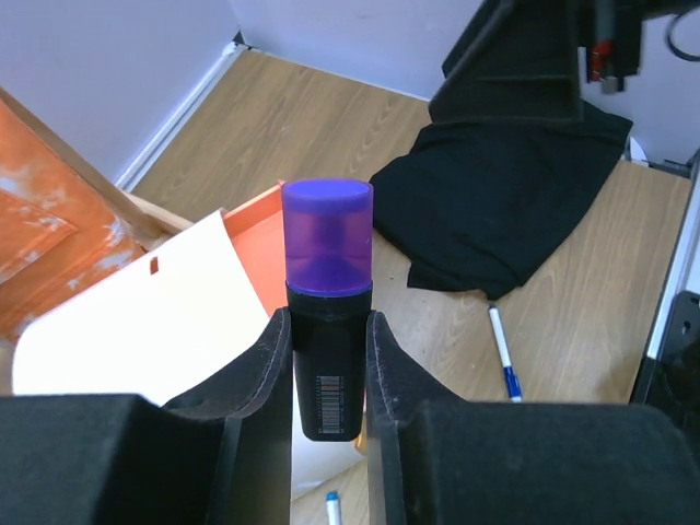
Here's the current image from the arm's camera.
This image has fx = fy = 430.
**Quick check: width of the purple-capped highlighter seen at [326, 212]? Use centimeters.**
About 2.5 cm.

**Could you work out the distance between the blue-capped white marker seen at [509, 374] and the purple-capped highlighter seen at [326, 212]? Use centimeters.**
About 40.5 cm.

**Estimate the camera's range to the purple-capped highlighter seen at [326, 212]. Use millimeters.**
About 116 mm.

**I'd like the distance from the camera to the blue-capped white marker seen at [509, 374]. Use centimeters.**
About 45.7 cm.

